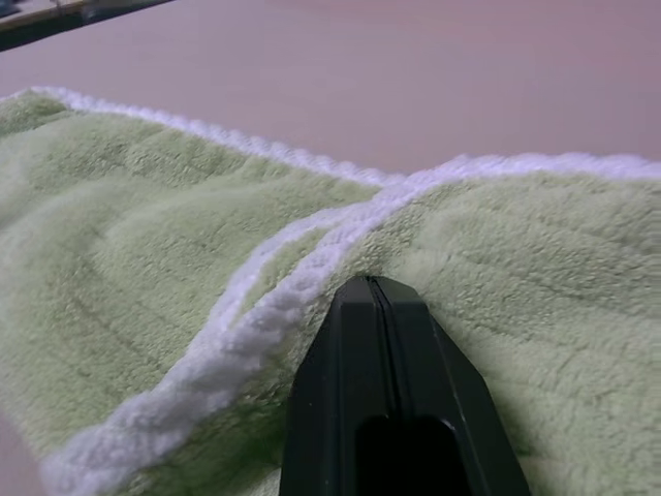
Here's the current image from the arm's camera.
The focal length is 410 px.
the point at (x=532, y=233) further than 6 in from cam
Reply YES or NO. NO
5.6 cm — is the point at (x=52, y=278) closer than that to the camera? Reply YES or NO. NO
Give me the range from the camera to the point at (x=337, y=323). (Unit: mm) Looks like 67 mm.
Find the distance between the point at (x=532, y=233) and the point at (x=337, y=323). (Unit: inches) Close to 2.1 in.
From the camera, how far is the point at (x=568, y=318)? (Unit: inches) It's roughly 3.3 in from the lens.
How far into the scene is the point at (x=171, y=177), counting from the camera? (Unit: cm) Roughly 13.7 cm from the viewpoint.
